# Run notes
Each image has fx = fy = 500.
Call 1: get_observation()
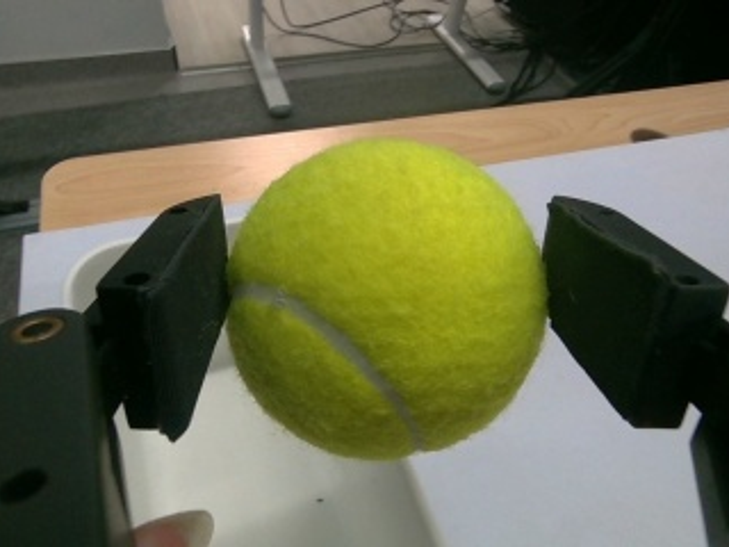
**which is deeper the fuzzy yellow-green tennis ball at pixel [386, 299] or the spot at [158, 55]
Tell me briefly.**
The spot at [158, 55] is deeper.

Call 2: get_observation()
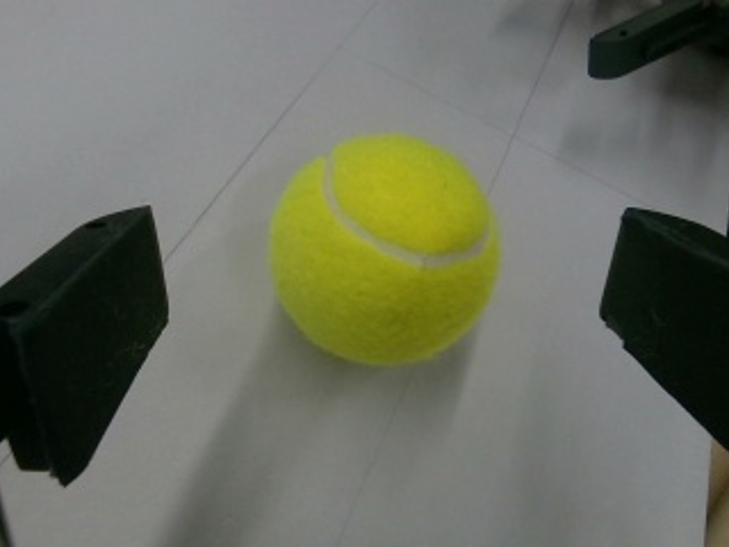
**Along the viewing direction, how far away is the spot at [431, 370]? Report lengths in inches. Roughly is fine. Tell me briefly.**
7 inches.

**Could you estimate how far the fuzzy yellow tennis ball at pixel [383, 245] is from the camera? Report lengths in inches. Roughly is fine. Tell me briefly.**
Its depth is about 5 inches.

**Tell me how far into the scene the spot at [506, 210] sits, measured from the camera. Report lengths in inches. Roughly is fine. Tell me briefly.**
It's 8 inches away.

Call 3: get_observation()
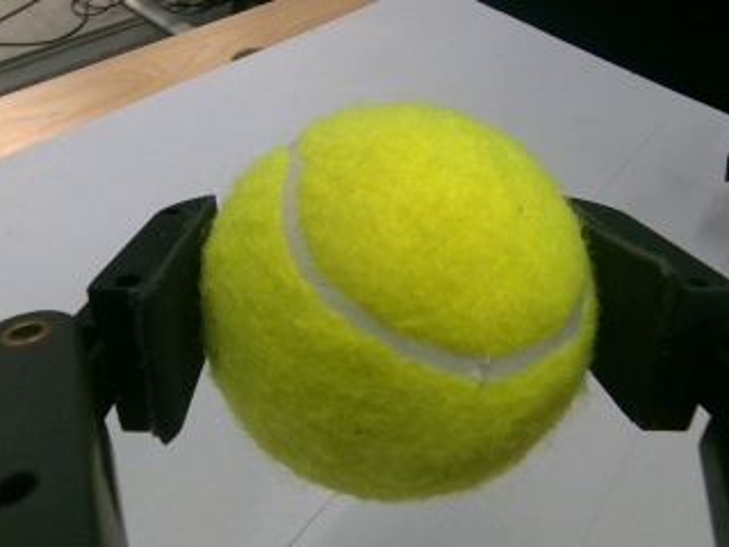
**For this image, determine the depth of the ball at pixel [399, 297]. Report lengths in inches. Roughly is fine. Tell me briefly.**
It's 2 inches away.

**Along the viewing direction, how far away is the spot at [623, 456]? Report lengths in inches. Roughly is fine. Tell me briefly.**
Close to 10 inches.

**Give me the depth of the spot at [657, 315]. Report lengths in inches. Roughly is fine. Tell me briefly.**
About 3 inches from the camera.

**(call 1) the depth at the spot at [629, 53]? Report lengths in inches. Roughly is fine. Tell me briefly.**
About 57 inches.

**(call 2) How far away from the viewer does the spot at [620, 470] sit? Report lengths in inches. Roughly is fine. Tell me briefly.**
The camera is 7 inches from the spot at [620, 470].

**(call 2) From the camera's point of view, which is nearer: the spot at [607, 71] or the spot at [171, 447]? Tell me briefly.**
Closer: the spot at [171, 447]

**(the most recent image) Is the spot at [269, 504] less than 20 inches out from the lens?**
yes

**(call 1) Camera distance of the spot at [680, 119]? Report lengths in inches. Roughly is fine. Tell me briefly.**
The camera is 21 inches from the spot at [680, 119].

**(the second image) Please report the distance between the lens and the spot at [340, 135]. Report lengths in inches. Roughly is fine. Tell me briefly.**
The depth is 8 inches.

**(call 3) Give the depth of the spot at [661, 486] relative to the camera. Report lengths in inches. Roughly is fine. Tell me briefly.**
Looks like 9 inches.

